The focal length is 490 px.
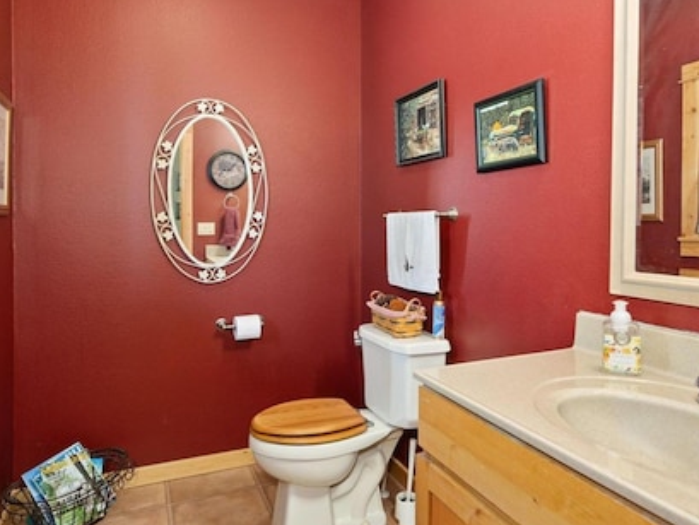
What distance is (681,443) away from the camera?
0.95 metres

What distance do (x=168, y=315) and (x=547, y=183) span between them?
69.0 inches

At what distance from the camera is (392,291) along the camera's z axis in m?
2.29

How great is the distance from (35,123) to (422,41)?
5.49 ft

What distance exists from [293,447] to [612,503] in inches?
45.8

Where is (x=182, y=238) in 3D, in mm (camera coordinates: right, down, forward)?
(-782, -116, 2299)

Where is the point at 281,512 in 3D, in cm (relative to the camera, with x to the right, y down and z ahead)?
(-25, 90, 182)

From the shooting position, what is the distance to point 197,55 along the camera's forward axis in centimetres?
227

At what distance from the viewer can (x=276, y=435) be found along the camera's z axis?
1.70m

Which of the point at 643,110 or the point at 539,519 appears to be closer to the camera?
the point at 539,519

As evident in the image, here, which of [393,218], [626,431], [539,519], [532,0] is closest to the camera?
[539,519]

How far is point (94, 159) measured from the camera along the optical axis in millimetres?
2158

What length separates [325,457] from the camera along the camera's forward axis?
170cm

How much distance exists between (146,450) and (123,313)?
647 millimetres

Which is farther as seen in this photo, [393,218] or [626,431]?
[393,218]

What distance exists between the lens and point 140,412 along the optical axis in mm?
2311

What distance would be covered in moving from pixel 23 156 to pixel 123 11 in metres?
0.77

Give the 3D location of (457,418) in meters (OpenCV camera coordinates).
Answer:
(0.23, 0.32, 1.03)

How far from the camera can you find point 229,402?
2443mm

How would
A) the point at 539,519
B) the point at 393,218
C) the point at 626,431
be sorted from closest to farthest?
1. the point at 539,519
2. the point at 626,431
3. the point at 393,218

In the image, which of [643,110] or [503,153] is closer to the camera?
[643,110]

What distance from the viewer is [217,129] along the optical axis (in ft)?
7.63

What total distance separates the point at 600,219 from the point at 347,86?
1649mm
